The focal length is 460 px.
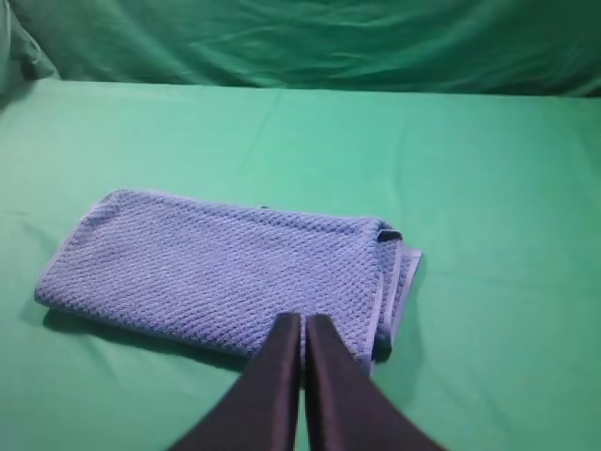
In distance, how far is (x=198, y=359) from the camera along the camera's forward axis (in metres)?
0.489

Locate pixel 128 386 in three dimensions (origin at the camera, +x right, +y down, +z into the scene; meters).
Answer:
(-0.177, 0.178, 0.480)

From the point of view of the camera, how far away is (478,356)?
0.447 m

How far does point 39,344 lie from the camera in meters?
0.534

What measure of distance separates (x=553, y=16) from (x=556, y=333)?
1.480ft

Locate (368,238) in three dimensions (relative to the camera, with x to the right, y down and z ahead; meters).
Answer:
(0.076, 0.027, 0.515)

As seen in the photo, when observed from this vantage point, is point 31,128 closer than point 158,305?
No

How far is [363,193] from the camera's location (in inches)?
24.48

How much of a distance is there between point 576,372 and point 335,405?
438 millimetres

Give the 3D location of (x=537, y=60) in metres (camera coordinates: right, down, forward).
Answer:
(0.356, -0.230, 0.702)

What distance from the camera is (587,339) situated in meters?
0.443

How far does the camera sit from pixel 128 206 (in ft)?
2.015

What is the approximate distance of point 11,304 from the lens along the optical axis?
22.87 inches

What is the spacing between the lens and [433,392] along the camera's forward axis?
0.430 metres

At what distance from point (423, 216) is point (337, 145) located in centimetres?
18.9

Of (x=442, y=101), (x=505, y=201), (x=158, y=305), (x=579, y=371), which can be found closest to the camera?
(x=579, y=371)

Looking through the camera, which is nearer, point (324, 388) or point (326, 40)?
point (324, 388)

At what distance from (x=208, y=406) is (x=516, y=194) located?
1.426 ft

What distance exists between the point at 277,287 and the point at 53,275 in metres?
0.268

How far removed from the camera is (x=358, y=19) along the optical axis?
740 millimetres

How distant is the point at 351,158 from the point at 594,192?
0.307 metres

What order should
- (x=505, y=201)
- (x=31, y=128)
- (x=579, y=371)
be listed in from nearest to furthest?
(x=579, y=371) < (x=505, y=201) < (x=31, y=128)

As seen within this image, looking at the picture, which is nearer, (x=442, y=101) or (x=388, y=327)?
(x=388, y=327)
